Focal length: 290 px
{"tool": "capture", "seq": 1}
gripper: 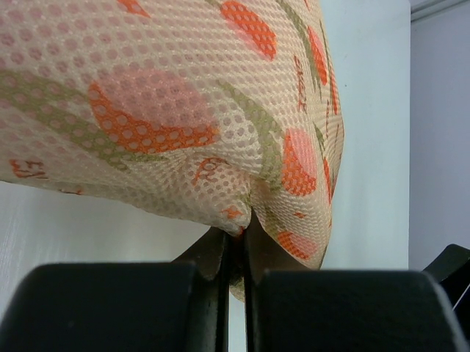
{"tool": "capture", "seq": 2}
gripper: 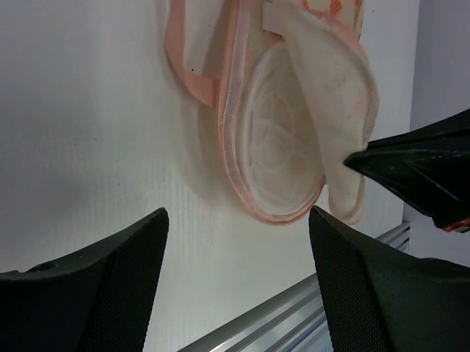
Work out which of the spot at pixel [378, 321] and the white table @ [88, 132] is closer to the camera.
The spot at pixel [378, 321].
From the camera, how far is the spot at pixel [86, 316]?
0.071 m.
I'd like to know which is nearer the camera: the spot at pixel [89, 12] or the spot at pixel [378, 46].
The spot at pixel [89, 12].
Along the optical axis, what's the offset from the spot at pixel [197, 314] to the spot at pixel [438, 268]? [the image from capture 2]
-0.154 m.
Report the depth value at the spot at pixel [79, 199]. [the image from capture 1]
0.162 m.
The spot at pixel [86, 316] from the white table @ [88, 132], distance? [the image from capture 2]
0.111 m.
